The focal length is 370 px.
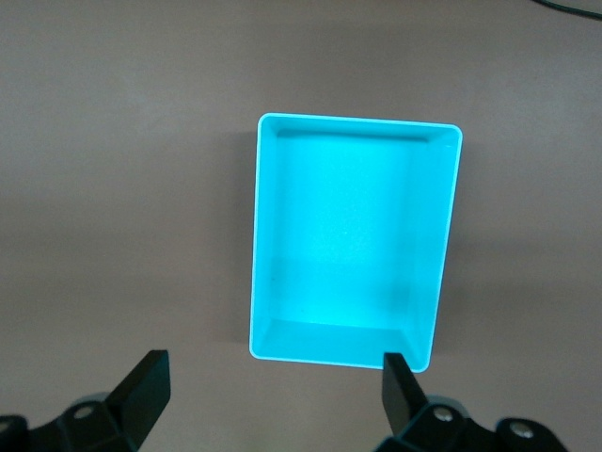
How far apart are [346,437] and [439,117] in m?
0.54

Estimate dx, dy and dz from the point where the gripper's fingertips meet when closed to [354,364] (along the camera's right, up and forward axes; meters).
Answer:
(0.079, -0.124, 0.322)

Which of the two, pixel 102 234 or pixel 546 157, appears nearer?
pixel 546 157

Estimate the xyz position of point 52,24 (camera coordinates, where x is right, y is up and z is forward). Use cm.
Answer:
(-36.4, 29.4, 52.3)

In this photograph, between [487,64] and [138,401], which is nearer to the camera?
[138,401]

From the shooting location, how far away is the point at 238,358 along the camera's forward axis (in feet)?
1.98

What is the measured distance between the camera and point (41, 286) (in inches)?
23.58

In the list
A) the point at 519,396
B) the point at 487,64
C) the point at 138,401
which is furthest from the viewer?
the point at 519,396

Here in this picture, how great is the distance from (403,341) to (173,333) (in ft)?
1.22

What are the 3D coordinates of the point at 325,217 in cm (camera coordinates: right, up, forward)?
(3.4, 1.4, 54.9)

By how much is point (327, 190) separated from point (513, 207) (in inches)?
10.81

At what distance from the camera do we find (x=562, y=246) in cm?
54.0

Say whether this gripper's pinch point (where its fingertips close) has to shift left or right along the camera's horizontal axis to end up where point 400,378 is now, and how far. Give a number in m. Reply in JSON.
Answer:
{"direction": "right", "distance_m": 0.044}

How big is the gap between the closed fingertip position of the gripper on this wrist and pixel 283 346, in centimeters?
36.6

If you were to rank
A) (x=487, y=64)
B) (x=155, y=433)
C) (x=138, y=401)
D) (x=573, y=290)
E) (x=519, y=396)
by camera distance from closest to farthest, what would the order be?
1. (x=138, y=401)
2. (x=487, y=64)
3. (x=573, y=290)
4. (x=519, y=396)
5. (x=155, y=433)

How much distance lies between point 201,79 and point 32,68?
0.26 meters

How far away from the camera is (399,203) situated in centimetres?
54.0

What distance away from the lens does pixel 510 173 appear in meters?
0.53

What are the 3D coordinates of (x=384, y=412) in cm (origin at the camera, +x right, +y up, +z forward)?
(13.6, -31.1, 60.7)

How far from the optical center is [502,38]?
49.4 centimetres

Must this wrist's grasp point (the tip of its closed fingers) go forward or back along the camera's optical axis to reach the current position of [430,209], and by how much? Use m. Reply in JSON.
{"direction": "forward", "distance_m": 0.332}

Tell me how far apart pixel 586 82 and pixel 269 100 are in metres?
0.44

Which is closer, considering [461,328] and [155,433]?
[461,328]

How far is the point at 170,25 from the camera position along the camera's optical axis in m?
0.51

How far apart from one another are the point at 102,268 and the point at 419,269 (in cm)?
49.8

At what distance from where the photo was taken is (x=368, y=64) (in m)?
0.51

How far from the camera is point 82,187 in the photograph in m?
0.56
